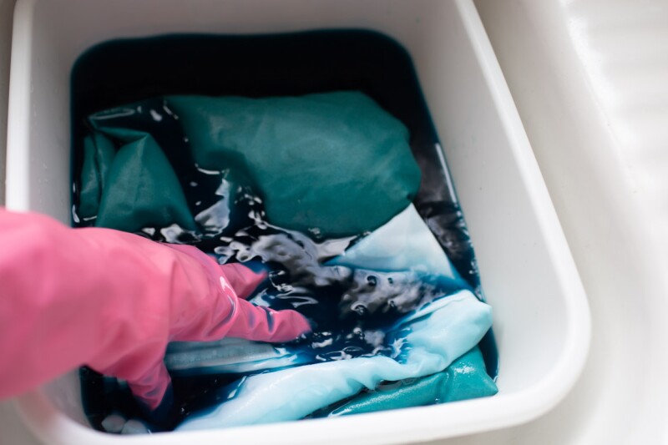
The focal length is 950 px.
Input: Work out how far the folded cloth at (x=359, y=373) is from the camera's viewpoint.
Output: 72.3 centimeters
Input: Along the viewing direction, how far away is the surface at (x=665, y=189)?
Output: 69.6 centimeters
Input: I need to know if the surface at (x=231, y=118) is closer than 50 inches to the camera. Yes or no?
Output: yes
